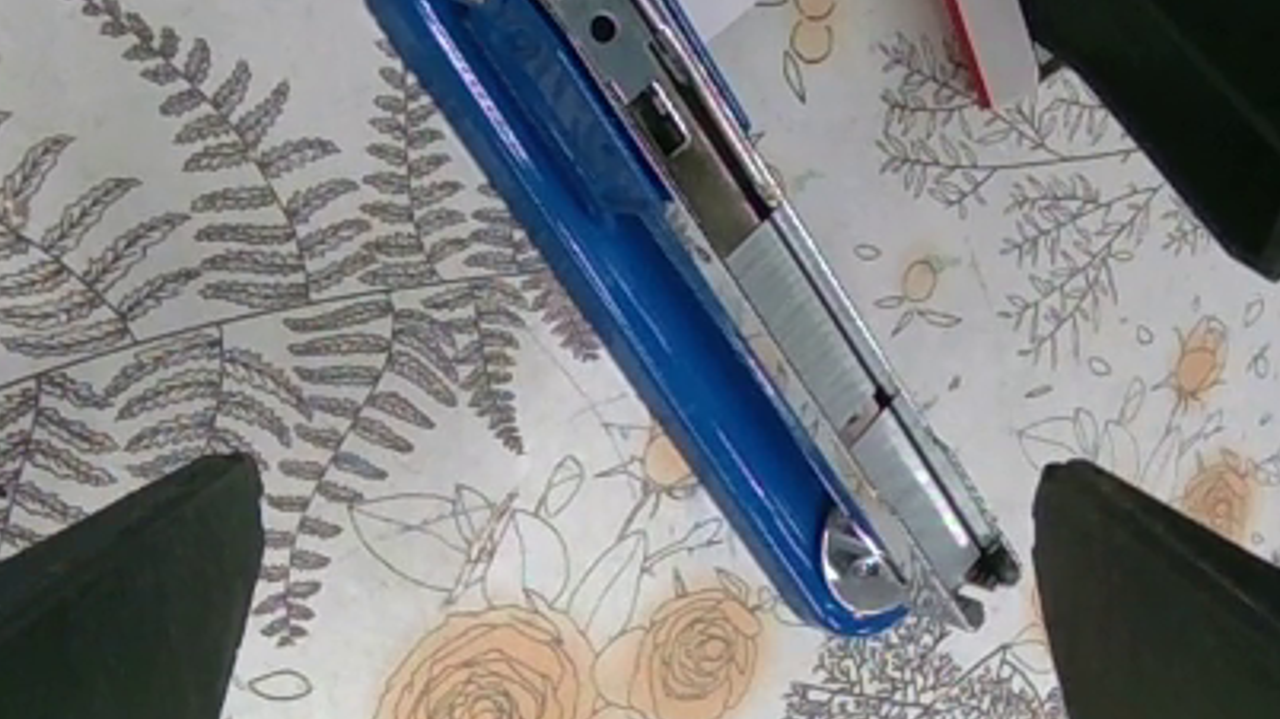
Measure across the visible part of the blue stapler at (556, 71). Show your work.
Physical size ~ 3.7 cm
Edge pixels: (457, 132), (672, 2)
Apparent size = sqrt((672 - 457)**2 + (132 - 2)**2) = 251 px
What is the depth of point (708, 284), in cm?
20.3
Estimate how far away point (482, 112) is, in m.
0.197
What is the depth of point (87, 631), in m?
0.104
